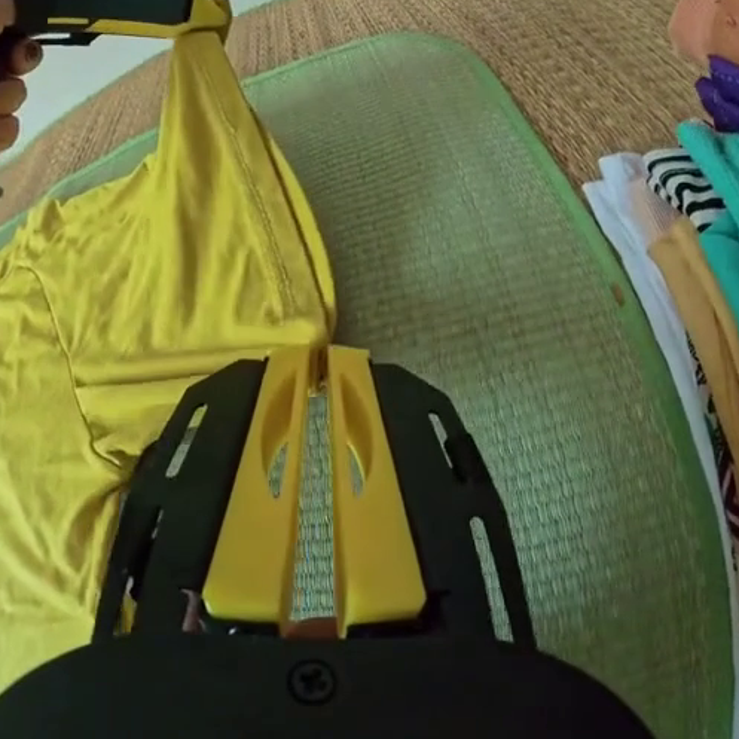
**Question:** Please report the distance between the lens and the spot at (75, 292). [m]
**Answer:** Looks like 0.269 m.

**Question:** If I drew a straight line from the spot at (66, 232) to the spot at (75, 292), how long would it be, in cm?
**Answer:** Straight line: 9.9 cm.

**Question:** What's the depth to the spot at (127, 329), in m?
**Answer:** Depth: 0.233 m.

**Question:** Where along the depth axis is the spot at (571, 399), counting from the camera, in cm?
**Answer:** Close to 15.6 cm.

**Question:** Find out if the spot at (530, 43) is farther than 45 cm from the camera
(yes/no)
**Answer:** No

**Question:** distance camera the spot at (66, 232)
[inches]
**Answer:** Estimated at 12.3 in.

